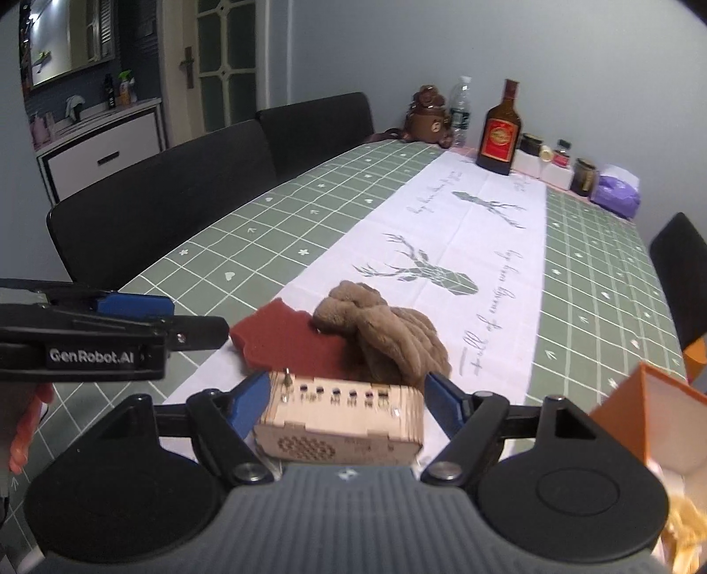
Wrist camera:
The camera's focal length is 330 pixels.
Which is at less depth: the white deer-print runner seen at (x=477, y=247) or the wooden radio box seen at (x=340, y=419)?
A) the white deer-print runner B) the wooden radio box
B
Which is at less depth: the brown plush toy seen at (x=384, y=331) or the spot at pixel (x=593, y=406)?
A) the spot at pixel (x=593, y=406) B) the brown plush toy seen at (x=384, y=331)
B
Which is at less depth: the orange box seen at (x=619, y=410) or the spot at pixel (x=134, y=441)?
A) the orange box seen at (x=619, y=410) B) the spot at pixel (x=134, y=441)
B
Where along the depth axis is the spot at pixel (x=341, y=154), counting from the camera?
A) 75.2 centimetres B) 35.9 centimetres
A
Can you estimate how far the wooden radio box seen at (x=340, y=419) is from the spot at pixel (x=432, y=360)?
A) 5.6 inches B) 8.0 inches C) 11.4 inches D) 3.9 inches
D
